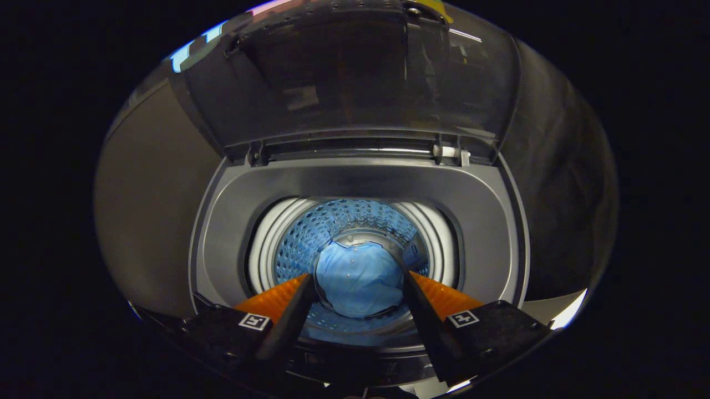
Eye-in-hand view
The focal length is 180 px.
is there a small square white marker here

yes

